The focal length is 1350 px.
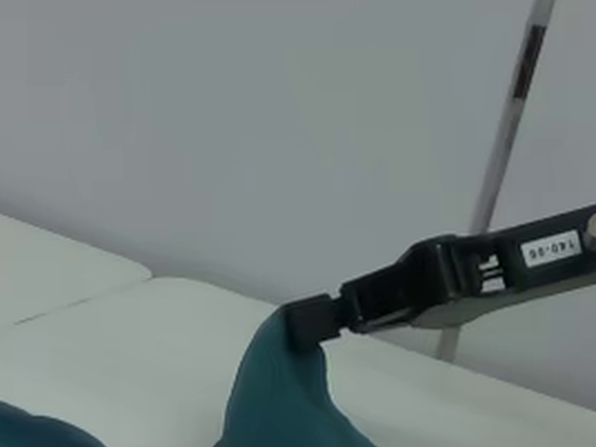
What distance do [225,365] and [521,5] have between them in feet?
0.850

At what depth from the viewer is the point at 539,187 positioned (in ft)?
2.570

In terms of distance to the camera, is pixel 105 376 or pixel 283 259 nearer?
pixel 105 376

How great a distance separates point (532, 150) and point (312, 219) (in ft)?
0.450

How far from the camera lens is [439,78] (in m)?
0.793

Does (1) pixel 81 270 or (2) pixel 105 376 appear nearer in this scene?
(2) pixel 105 376

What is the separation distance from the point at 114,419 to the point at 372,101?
0.951 ft

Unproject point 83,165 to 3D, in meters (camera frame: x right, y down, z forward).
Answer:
(-0.140, -0.038, 0.882)

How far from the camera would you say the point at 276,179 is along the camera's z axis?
836mm

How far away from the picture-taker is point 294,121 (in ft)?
2.712

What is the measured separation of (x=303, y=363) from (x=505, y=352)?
0.930 feet

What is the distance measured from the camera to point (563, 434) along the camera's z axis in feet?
2.397

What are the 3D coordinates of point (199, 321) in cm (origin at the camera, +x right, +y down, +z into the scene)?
(-5.7, 5.6, 77.5)

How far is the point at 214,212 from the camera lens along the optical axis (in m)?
0.855

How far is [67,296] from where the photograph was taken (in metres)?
0.758

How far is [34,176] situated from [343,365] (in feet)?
0.887

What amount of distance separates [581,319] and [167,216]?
0.861 feet

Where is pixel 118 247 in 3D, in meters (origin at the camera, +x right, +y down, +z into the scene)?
(-0.117, 0.016, 0.882)

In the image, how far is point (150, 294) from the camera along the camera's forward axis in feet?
2.628

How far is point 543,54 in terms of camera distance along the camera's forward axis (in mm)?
772
